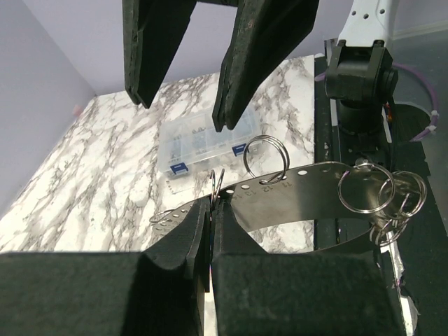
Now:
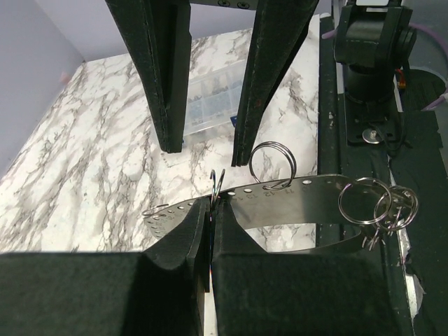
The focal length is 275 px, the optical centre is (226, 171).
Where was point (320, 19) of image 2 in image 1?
[315, 58]
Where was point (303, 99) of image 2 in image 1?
[300, 130]
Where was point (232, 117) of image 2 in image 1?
[233, 147]
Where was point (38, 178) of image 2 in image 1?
[47, 204]
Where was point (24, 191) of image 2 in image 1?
[33, 217]
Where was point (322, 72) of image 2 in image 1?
[317, 106]
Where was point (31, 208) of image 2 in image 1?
[39, 233]
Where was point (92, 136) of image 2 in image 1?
[101, 164]
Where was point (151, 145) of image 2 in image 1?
[157, 173]
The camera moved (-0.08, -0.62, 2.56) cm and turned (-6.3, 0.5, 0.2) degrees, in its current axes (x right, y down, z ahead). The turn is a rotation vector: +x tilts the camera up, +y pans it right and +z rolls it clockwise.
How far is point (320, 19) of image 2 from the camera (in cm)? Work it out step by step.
Same point in image 1: (315, 58)
Lens distortion: small
Without the rotation = (315, 58) rotated by (6.3, -0.5, -0.2) degrees = (317, 21)
Shift in x = 317 - 320 = -3 px, too small to triangulate
Estimated depth: about 59.3 cm
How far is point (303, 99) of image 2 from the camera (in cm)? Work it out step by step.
Same point in image 1: (300, 130)
Lens distortion: small
Without the rotation = (300, 130) rotated by (6.3, -0.5, -0.2) degrees = (299, 98)
Shift in x = 299 - 303 = -4 px, too small to triangulate
Estimated depth: about 47.7 cm
